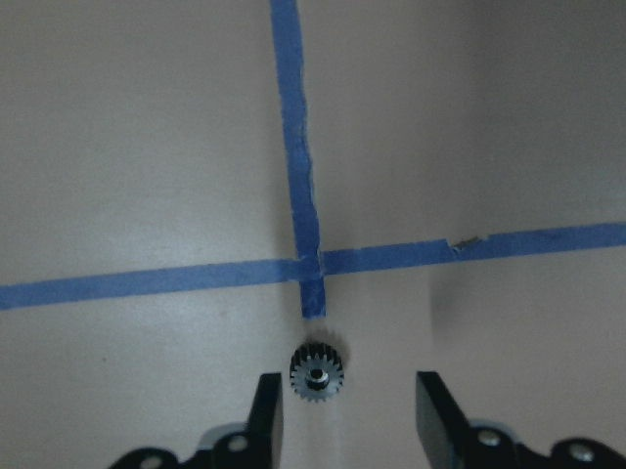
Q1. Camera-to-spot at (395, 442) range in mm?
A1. 202

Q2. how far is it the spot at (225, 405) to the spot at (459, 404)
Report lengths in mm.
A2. 101

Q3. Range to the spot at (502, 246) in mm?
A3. 181

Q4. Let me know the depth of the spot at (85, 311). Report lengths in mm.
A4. 183

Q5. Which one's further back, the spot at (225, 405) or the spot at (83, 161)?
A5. spot at (225, 405)

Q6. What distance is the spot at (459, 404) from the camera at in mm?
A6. 198

